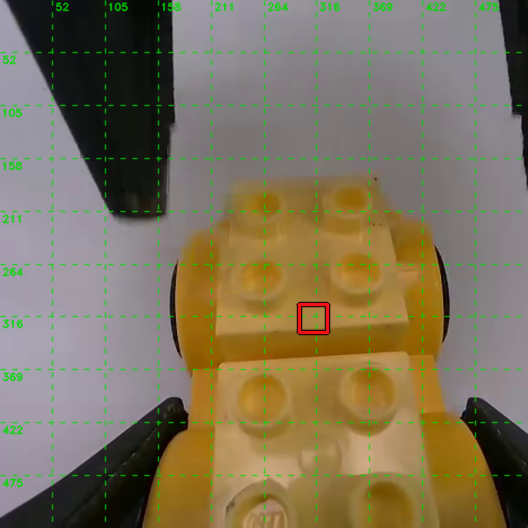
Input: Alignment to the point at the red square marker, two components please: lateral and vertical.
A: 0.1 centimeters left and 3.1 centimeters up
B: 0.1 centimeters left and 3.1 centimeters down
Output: A
